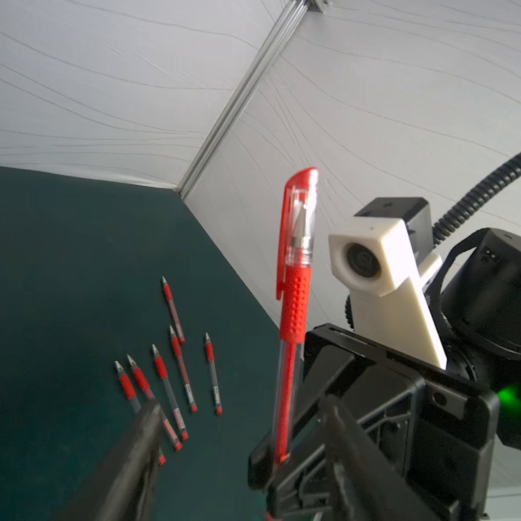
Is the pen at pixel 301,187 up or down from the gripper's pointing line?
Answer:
It's up.
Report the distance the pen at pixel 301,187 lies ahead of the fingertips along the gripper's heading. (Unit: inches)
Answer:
1.6 in or so.
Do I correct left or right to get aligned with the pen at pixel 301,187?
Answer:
Confirmed: right.
